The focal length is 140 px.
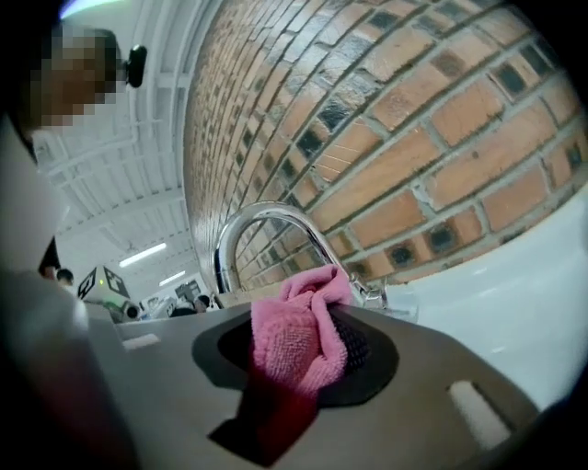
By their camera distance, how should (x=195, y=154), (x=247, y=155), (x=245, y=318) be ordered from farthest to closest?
(x=195, y=154), (x=247, y=155), (x=245, y=318)

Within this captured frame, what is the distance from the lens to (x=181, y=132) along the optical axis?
0.979m

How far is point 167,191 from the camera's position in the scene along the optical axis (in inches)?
72.45

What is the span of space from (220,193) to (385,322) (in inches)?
27.92

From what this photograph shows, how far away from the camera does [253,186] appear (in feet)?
1.262

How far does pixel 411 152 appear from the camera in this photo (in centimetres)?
12.4

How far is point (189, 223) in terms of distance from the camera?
241.6 centimetres

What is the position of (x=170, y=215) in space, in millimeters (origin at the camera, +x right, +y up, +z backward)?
(-2576, 401, -2337)

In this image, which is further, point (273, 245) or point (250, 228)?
point (250, 228)

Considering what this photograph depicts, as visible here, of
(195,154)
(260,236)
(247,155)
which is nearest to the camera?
(247,155)

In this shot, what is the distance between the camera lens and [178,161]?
1.556m

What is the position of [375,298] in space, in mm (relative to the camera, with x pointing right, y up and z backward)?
(106, -83, -156)

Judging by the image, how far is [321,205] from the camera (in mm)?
253

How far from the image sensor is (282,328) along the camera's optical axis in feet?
0.213

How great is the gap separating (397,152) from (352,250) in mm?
170

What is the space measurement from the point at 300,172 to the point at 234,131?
0.315 m

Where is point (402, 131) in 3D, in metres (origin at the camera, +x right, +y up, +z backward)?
(0.135, 0.129, -0.121)

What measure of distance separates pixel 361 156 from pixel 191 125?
117.7 cm

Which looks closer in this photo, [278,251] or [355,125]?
[355,125]

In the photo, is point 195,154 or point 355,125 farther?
point 195,154

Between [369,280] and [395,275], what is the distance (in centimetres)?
4.9

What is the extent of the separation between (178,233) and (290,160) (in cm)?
401.1

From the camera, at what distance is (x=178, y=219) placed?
2612 mm
